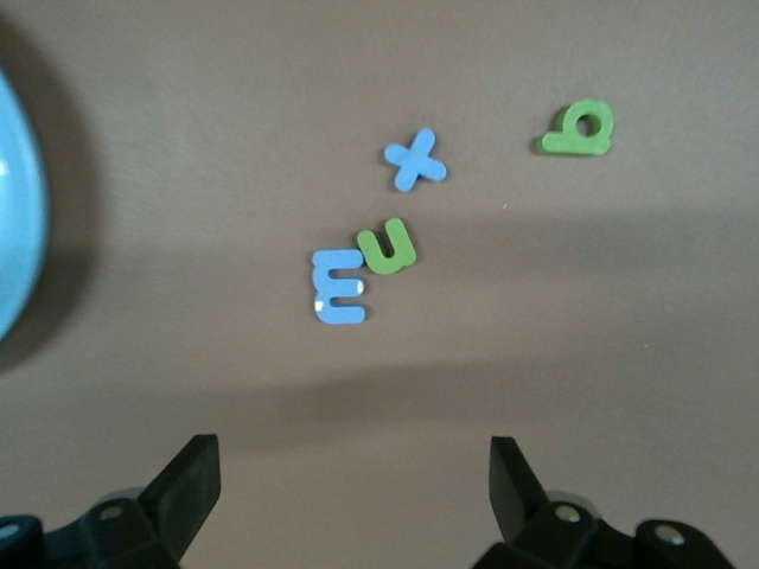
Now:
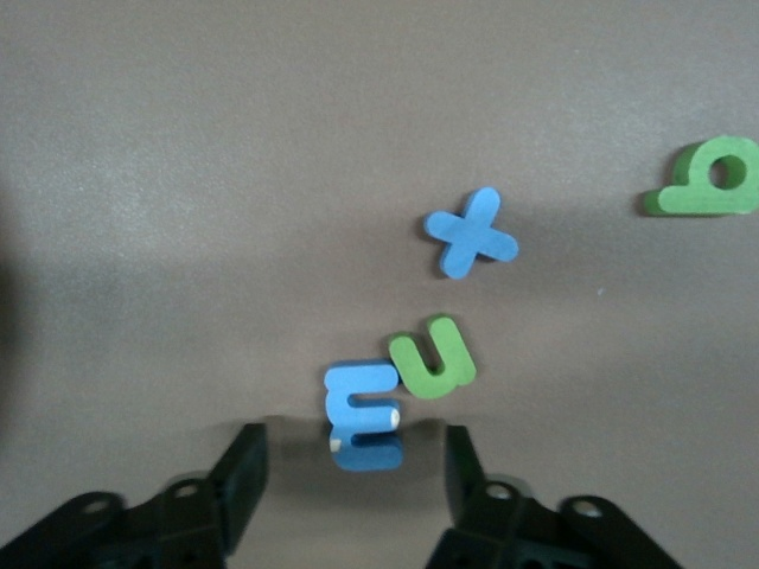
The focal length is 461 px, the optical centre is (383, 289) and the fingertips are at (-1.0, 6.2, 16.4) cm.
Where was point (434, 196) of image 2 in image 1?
[391, 134]
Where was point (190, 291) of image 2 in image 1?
[219, 196]
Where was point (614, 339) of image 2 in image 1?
[514, 238]
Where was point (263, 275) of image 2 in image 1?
[272, 187]
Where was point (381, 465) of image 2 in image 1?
[350, 319]
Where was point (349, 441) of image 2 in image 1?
[328, 302]
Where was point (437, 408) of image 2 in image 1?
[389, 280]
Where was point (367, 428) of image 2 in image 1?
[340, 293]
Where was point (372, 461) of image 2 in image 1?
[344, 317]
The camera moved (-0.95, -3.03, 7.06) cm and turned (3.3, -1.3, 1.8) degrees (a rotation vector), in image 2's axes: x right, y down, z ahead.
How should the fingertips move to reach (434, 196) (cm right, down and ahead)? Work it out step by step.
Same point in image 1: (391, 134)
Lens distortion: small
Without the rotation = (391, 134) rotated by (-3.3, 1.3, -1.8) degrees = (397, 163)
Shift in x = 397 - 434 = -37 px
Pixels from centre = 397 - 383 = 14 px
Depth = (focal length * move right - pixels from centre * move ahead) / shift = (461 * (-0.95) - 14 * 7.06) / (-37) = (-437.95 - 98.84) / (-37) = -536.79 / (-37) = 14.5 cm
Right of the camera = (x - centre x) * depth / focal length = (434 - 383) * 14.5 / 461 = 1.6 cm
Down from the camera = (y - centre y) * depth / focal length = (196 - 289) * 14.5 / 461 = -2.9 cm
Offset = (right, down, depth) - fingertips = (1.6, -2.9, 14.5) - (-1.0, 6.2, 16.4) = (2.6, -9.1, -1.9) cm
Between the fingers? no
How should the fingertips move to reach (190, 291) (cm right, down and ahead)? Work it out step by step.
Same point in image 1: (219, 196)
Lens distortion: small
Without the rotation = (219, 196) rotated by (-3.3, 1.3, -1.8) degrees = (230, 229)
Shift in y = 229 - 291 = -62 px
Pixels from centre = 229 - 289 = -60 px
Depth = (focal length * move down - pixels from centre * move ahead) / shift = (461 * (-3.03) - (-60) * 7.06) / (-62) = (-1396.83 - (-423.6)) / (-62) = -973.23 / (-62) = 15.7 cm
Right of the camera = (x - centre x) * depth / focal length = (190 - 383) * 15.7 / 461 = -6.6 cm
Down from the camera = (y - centre y) * depth / focal length = (291 - 289) * 15.7 / 461 = 0.1 cm
Offset = (right, down, depth) - fingertips = (-6.6, 0.1, 15.7) - (-1.0, 6.2, 16.4) = (-5.6, -6.1, -0.7) cm
Between the fingers? no
